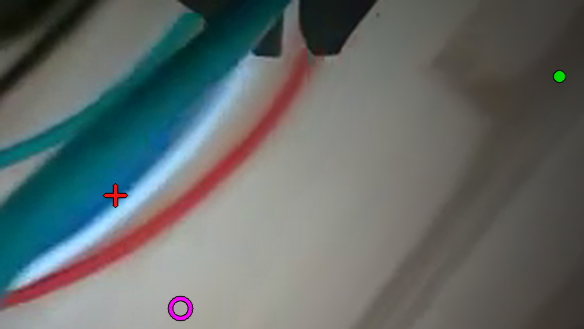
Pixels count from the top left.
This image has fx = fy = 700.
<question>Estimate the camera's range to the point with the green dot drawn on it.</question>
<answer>About 18.6 cm.</answer>
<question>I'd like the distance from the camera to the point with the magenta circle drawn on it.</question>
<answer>About 20.5 cm.</answer>
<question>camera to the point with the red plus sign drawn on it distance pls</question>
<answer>About 19.8 cm.</answer>
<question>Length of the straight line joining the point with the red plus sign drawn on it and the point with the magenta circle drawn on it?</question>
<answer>About 3.7 cm.</answer>
